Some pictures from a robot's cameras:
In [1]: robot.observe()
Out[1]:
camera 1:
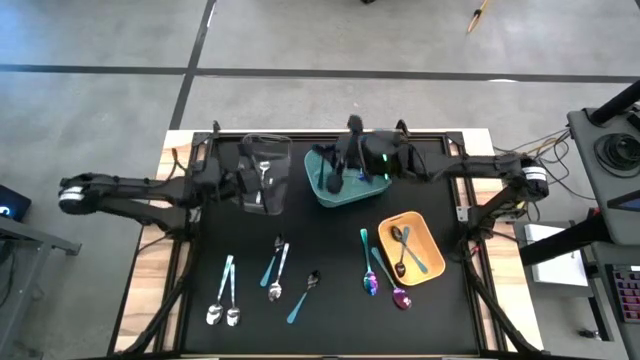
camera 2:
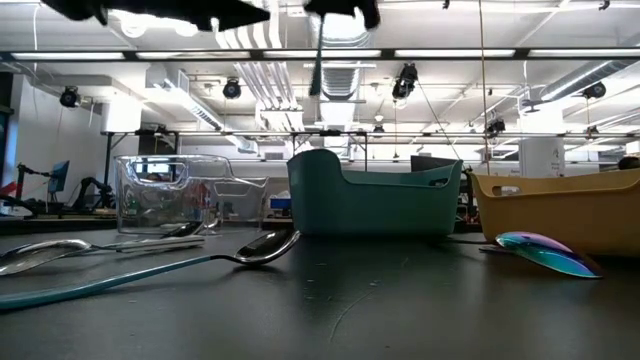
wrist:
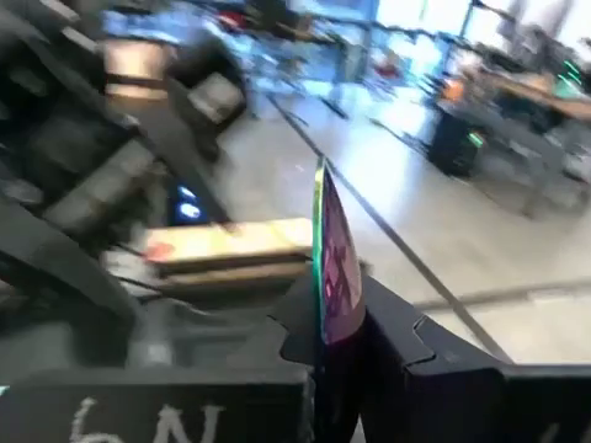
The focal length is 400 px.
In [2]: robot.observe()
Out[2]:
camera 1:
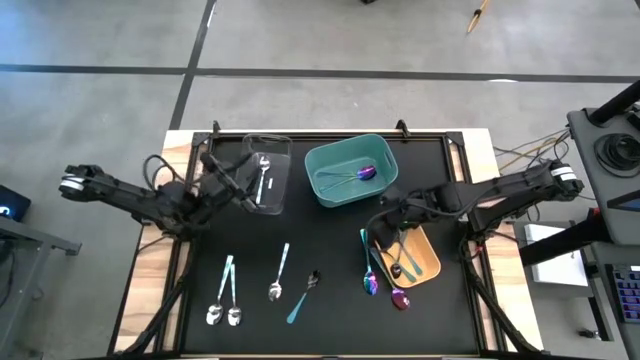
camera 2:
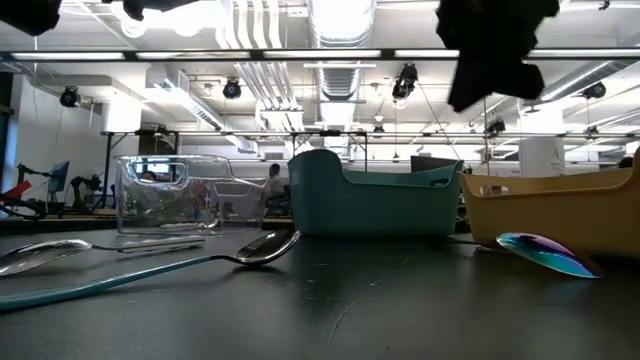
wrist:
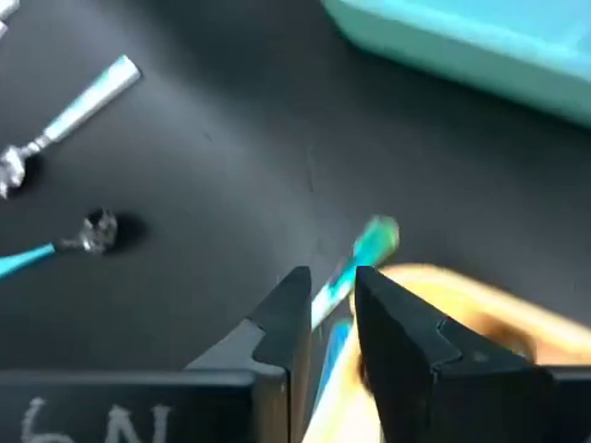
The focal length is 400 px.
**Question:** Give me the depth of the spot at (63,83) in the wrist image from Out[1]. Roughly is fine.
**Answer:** Close to 0.2 m.

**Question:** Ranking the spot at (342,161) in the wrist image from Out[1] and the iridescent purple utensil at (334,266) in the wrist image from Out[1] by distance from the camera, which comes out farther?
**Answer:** The spot at (342,161) in the wrist image from Out[1] sits farther back.

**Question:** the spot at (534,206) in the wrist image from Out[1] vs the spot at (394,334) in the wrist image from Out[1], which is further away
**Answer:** I'd go with the spot at (534,206) in the wrist image from Out[1].

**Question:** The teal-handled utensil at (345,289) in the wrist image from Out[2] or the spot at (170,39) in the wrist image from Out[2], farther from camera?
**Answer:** The spot at (170,39) in the wrist image from Out[2] is further away.

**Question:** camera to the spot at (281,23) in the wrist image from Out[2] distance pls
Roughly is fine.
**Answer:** It's 0.3 m away.

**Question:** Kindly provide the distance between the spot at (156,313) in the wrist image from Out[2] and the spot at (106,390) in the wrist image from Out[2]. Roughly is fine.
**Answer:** Roughly 0.3 m.

